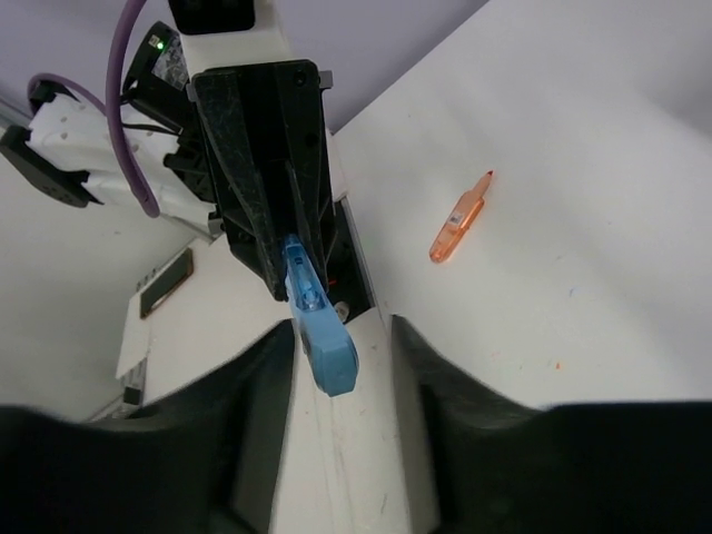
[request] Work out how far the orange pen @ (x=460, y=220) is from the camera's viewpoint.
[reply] 46.7 centimetres.
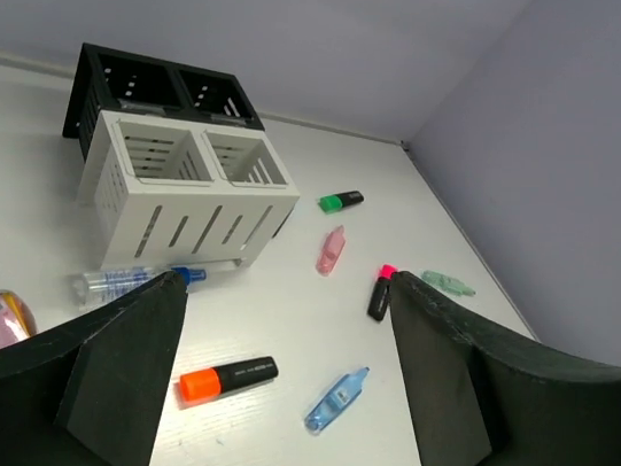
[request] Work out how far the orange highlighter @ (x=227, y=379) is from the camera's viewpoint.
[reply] 43.0 centimetres.
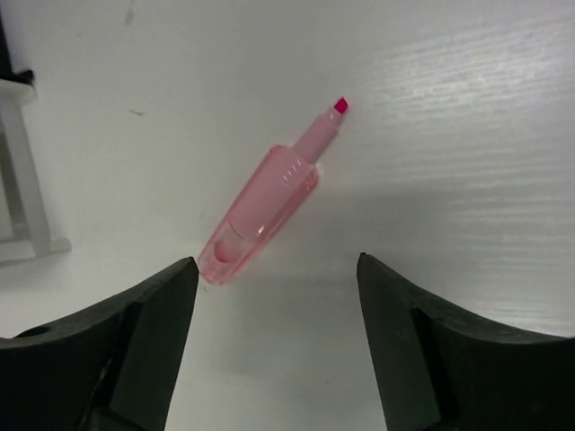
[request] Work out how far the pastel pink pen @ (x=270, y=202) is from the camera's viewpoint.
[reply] 17.1 centimetres.
